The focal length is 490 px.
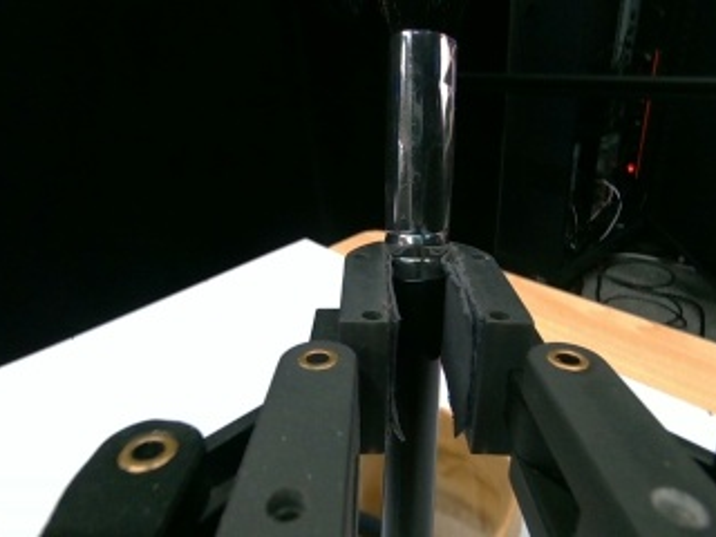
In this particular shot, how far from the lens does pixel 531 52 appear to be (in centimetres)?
133.0

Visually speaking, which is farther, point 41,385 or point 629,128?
point 629,128

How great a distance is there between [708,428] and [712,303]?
156.1 centimetres

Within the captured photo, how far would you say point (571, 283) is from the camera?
1625 millimetres

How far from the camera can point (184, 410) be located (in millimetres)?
322

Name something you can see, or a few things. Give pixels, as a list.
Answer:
- brush (419, 135)

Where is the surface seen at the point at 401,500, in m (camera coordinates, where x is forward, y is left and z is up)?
(0.098, -0.009, -0.047)

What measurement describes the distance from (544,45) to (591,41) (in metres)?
0.170

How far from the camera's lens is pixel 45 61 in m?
0.625

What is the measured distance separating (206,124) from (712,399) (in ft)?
2.398

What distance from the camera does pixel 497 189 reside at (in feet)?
4.539

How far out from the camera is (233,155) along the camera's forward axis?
81.4cm

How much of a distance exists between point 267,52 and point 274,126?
0.387 ft

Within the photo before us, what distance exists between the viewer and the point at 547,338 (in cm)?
36.7

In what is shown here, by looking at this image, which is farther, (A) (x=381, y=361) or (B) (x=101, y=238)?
(B) (x=101, y=238)

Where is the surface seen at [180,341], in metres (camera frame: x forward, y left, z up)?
(0.395, 0.143, -0.059)

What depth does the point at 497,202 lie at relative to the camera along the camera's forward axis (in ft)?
4.601

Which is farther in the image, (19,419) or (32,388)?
(32,388)
